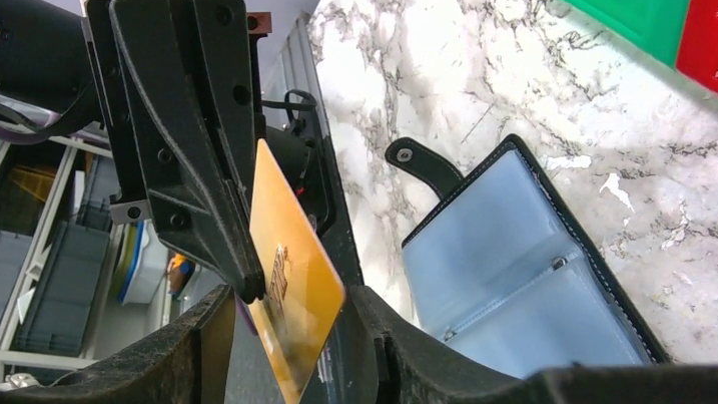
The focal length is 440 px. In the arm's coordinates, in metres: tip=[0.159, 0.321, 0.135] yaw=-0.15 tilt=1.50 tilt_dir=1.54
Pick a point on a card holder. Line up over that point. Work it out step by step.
Card holder: pixel (522, 301)
Where the gripper would land: (291, 292)
Error right in the picture ≈ 0.009 m
Error up in the picture ≈ 0.018 m, after correcting for the viewing angle (in raw pixels, the point is below the landing spot)
Picture right, in the arm's axes = (cos(yaw), sin(yaw)) = (cos(-0.15), sin(-0.15)) = (0.989, -0.149)
Picture up, in the arm's axes = (-sin(yaw), cos(yaw)) = (0.149, 0.989)
Move = error right × picture right + error up × picture up = 0.009 × (0.989, -0.149) + 0.018 × (0.149, 0.989) = (0.012, 0.016) m
Target = tip + move = (0.159, 0.321) + (0.012, 0.016) = (0.171, 0.337) m
Distance to move = √(0.012² + 0.016²) = 0.02000 m
Lined up before the move (within 0.02 m)? 0.02000 ≥ 0.02, so no
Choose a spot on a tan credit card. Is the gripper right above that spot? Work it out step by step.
Tan credit card: pixel (294, 315)
Where the gripper would land: (291, 292)
Error right in the picture ≈ 0.019 m
Error up in the picture ≈ -0.016 m
Picture right, in the arm's axes = (cos(yaw), sin(yaw)) = (cos(-0.15), sin(-0.15)) = (0.989, -0.149)
Picture up, in the arm's axes = (-sin(yaw), cos(yaw)) = (0.149, 0.989)
Move = error right × picture right + error up × picture up = 0.019 × (0.989, -0.149) + (-0.016) × (0.149, 0.989) = (0.016, -0.019) m
Target = tip + move = (0.159, 0.321) + (0.016, -0.019) = (0.175, 0.302) m
Distance to move = √(0.016² + (-0.019)²) = 0.025 m
Lined up (within 0.02 m)? 0.025 ≥ 0.02, so no
